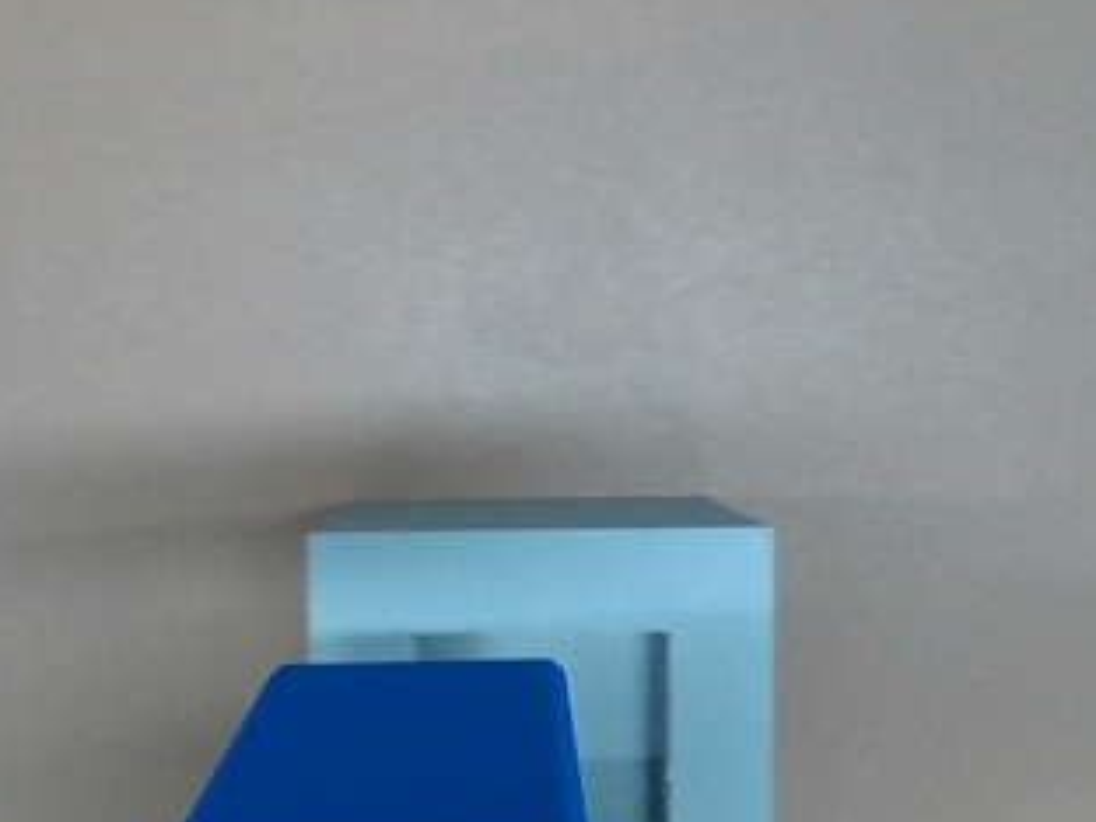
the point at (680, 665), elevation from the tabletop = 3.1 inches
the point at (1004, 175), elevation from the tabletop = 0.0 inches
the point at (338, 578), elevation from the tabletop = 3.1 inches
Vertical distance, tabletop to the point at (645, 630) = 3.1 inches
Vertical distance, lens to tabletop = 13.3 inches
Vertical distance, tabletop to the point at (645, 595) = 3.1 inches
